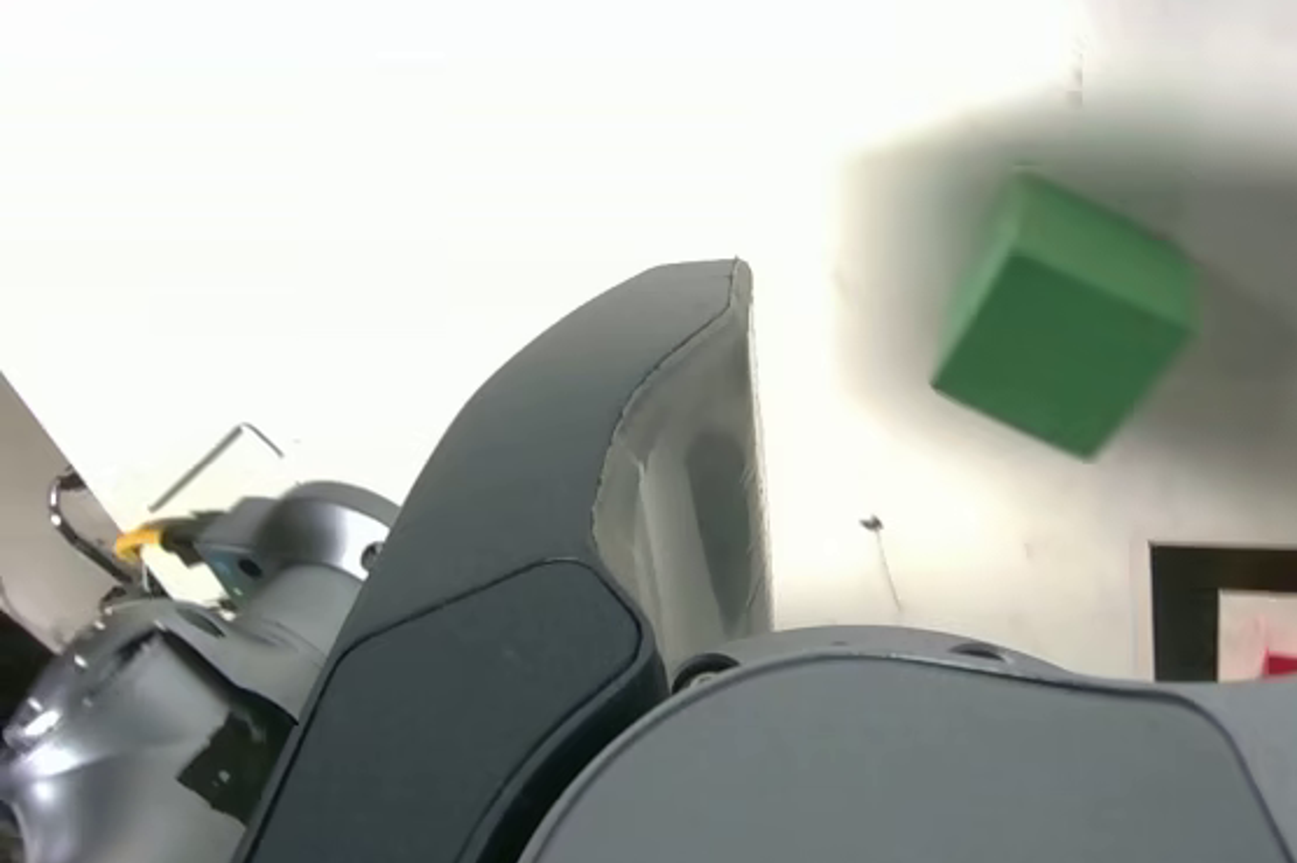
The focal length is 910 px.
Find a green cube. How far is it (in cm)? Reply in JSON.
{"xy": [1076, 306], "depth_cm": 18.3}
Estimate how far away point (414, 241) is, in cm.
28.3
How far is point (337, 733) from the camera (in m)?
0.065
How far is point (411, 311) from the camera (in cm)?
30.0
